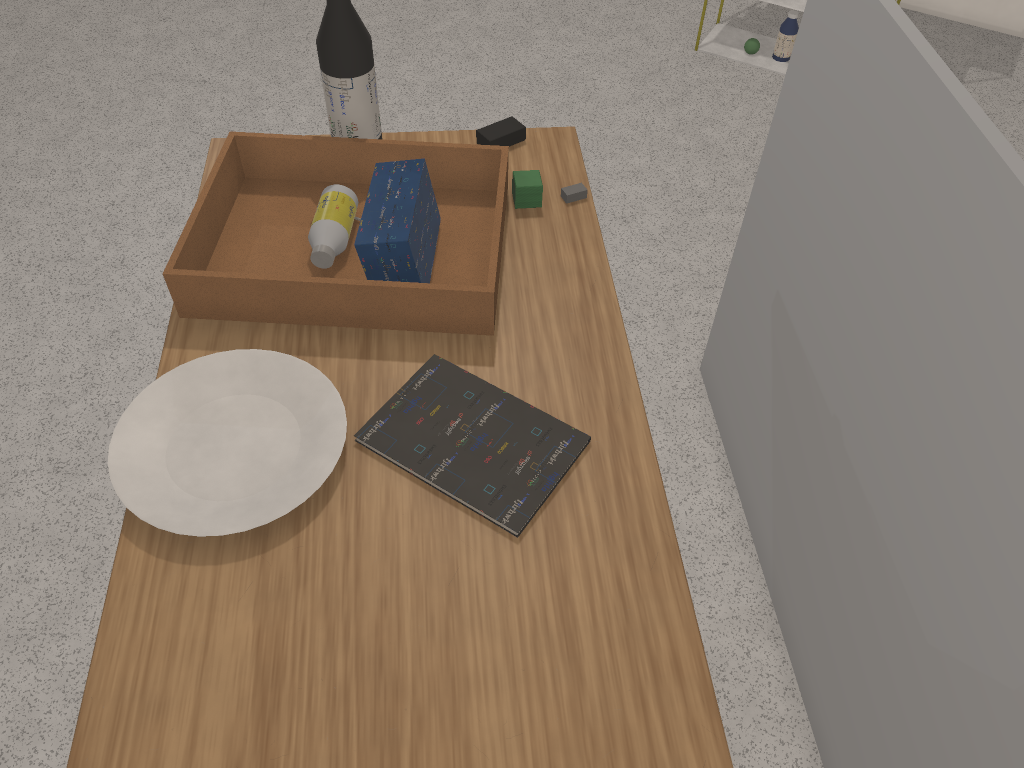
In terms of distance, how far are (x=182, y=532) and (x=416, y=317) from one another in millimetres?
373

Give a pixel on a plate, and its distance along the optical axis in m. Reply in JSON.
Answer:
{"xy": [227, 442], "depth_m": 0.954}

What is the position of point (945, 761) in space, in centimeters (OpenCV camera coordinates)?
(51.5, 44.9, 101.3)

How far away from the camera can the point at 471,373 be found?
1022 millimetres

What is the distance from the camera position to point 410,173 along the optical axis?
1105 mm

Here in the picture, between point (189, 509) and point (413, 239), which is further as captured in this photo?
point (413, 239)

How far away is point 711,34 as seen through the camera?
2865 millimetres

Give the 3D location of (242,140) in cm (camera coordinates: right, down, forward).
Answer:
(-38.5, -34.8, 121.8)

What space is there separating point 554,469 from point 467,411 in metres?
0.13

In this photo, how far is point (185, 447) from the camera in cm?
94.8

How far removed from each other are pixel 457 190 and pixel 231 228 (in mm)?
326

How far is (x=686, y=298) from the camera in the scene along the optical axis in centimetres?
204.6

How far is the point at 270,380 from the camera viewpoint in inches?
39.58

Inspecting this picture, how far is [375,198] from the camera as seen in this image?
1.08 meters

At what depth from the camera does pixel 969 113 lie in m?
0.90

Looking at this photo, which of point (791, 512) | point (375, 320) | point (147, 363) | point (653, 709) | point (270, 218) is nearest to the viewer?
point (653, 709)

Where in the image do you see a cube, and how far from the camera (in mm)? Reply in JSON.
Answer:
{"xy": [527, 189], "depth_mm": 1214}

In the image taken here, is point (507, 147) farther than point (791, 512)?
No

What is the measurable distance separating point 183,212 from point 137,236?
5.25 inches
